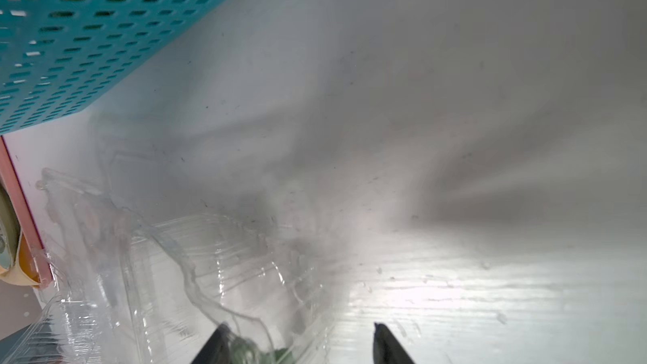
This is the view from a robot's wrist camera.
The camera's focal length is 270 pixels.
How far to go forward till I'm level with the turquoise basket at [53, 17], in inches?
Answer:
That'd be 1.9 in.
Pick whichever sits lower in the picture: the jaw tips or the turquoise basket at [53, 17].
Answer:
The jaw tips are lower in the picture.
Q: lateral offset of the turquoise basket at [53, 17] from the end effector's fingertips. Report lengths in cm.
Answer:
Just about 9.1 cm to the left.
